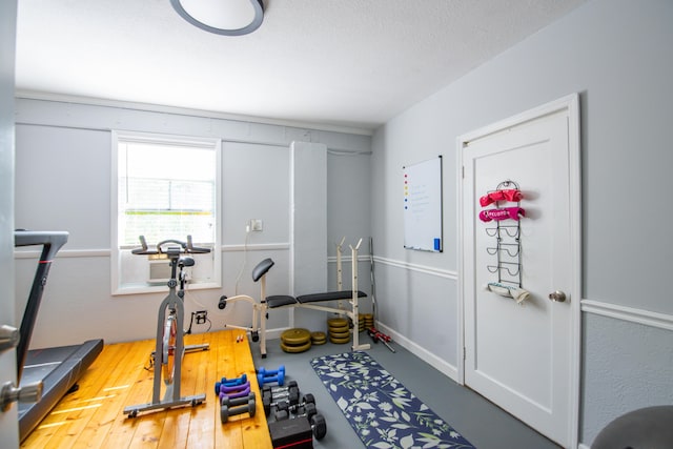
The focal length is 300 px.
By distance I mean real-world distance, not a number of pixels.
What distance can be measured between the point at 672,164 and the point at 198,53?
2810 millimetres

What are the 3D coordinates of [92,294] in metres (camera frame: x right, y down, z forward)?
(-2.39, 0.69, 2.91)

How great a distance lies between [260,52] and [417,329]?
2.83 meters

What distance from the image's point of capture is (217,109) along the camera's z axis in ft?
10.6

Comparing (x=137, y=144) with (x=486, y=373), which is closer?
(x=486, y=373)

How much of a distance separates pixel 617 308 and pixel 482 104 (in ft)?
5.20

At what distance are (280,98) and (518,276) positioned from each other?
256 centimetres

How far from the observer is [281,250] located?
3576mm

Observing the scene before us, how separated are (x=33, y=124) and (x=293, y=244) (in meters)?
2.69

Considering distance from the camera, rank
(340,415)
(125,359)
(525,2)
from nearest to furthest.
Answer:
(525,2) → (340,415) → (125,359)

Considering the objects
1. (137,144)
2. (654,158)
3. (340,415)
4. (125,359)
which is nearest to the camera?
(654,158)

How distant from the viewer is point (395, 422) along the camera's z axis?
79.0 inches

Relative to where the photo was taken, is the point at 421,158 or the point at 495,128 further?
the point at 421,158

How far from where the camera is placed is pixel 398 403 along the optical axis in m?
2.21

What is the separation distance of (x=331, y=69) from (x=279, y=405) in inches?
99.4

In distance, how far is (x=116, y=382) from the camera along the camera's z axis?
228 cm

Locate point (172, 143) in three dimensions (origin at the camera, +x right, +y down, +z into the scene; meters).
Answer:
(-1.77, -0.88, 3.23)

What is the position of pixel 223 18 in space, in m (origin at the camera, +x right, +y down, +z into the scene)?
(-0.66, -1.21, 1.75)

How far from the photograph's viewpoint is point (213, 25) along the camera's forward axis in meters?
1.82

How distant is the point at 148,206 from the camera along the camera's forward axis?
3141 millimetres

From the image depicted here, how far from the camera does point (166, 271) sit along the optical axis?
3189 mm

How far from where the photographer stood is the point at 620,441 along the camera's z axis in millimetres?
739

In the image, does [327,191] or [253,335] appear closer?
[253,335]
